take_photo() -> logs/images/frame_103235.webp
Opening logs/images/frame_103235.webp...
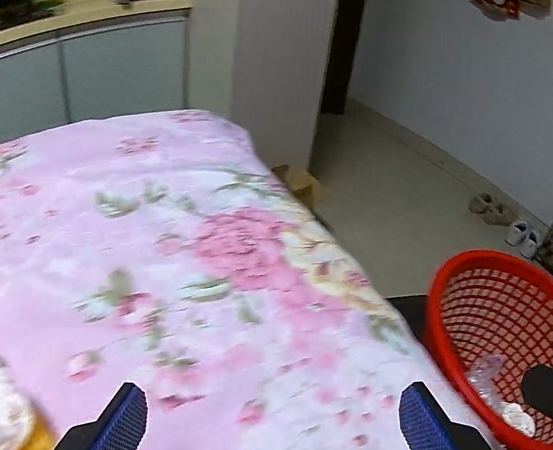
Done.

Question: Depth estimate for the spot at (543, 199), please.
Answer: That's 1571 mm.

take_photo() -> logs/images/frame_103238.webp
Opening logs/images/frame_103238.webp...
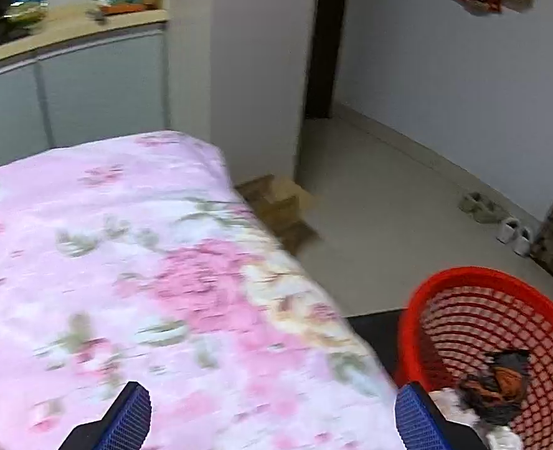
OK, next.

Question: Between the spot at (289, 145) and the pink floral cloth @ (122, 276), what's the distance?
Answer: Looks like 1010 mm.

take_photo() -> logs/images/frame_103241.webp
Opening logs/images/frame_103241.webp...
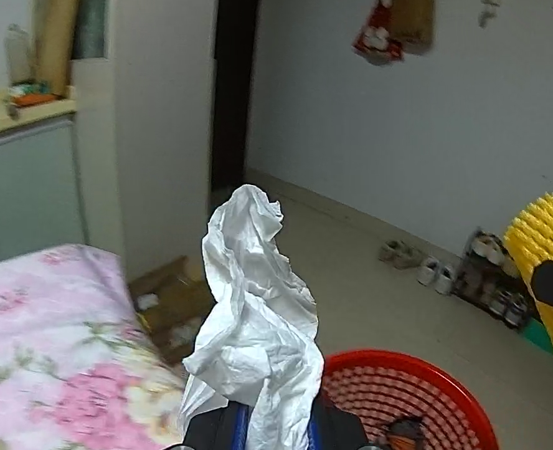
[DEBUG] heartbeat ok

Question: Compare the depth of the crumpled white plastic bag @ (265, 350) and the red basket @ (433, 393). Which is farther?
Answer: I'd go with the red basket.

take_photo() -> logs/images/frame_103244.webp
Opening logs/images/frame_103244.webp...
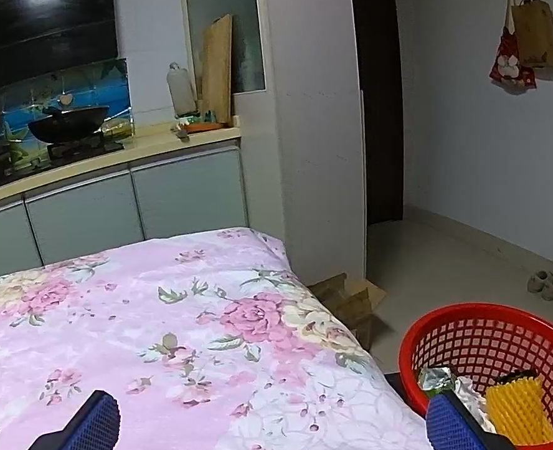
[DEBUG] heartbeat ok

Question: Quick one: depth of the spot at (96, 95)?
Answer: 1508 mm or so.

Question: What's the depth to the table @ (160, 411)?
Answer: The depth is 254 mm.

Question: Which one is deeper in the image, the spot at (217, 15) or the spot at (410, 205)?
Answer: The spot at (410, 205) is farther.

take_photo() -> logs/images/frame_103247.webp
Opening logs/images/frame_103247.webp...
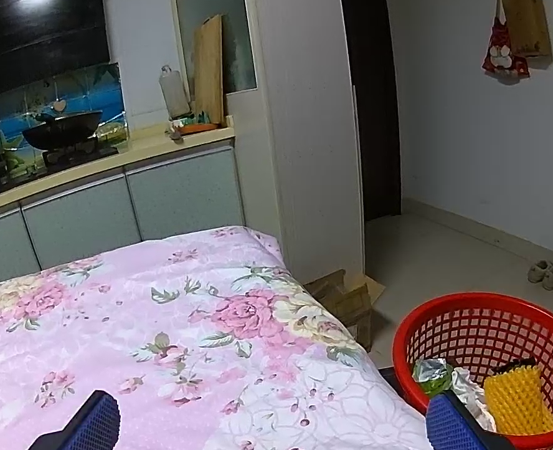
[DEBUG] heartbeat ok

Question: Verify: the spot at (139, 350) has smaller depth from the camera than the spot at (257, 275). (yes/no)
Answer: yes

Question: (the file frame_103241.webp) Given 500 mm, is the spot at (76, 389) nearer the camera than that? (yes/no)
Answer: yes

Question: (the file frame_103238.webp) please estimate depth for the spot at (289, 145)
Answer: Depth: 1205 mm.

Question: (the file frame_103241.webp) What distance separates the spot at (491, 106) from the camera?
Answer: The spot at (491, 106) sits about 1504 mm away.

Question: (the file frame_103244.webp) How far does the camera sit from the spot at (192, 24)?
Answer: I'd estimate 1541 mm.

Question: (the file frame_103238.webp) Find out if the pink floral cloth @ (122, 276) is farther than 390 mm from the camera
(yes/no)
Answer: no

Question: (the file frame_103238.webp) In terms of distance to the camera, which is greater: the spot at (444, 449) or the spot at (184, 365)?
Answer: That's the spot at (184, 365).

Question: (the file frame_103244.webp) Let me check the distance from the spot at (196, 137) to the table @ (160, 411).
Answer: Somewhere around 1073 mm.

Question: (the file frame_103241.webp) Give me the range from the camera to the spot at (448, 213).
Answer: I'd estimate 1804 mm.

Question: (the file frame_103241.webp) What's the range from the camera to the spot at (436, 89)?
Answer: About 1653 mm.

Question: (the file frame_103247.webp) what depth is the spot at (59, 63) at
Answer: The camera is 1311 mm from the spot at (59, 63).

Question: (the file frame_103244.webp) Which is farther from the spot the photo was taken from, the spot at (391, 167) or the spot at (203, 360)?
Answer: The more distant is the spot at (391, 167).

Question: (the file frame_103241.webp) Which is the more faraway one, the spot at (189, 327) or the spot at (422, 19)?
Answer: My answer is the spot at (422, 19).

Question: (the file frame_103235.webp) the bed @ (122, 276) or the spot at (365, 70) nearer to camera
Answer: The nearer one is the bed @ (122, 276).

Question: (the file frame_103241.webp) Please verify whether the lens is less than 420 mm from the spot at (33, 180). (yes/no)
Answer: no

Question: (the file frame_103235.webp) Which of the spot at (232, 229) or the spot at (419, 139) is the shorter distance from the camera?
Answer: It's the spot at (232, 229).

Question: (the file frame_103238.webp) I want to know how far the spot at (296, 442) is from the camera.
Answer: Looks like 166 mm.

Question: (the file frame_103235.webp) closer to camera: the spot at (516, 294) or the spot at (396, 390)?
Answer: The closer one is the spot at (396, 390).

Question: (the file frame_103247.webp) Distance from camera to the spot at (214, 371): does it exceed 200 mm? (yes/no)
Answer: yes

